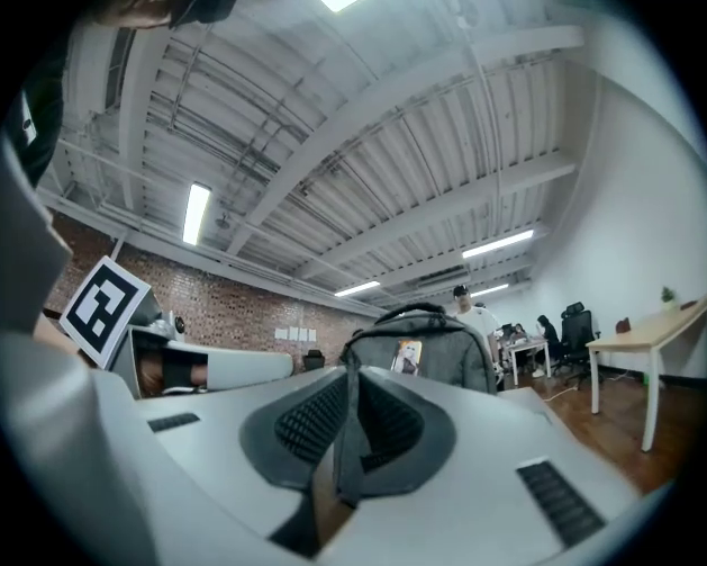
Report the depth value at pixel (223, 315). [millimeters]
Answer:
approx. 2653 mm
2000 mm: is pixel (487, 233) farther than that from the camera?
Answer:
yep
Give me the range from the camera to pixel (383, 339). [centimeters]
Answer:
approx. 30.6 cm
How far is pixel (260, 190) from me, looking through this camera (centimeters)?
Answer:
approx. 186.9 cm
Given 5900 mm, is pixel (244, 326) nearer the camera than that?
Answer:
yep
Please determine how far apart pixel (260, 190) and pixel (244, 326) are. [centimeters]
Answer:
approx. 249.3 cm
